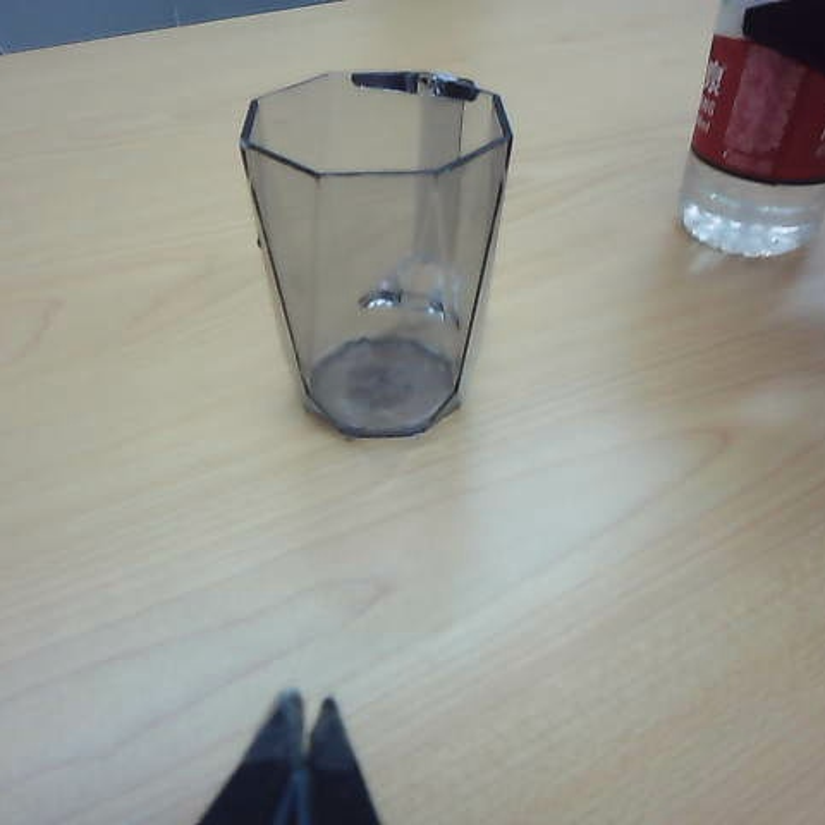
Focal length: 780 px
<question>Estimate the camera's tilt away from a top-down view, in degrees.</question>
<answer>Approximately 48°.</answer>
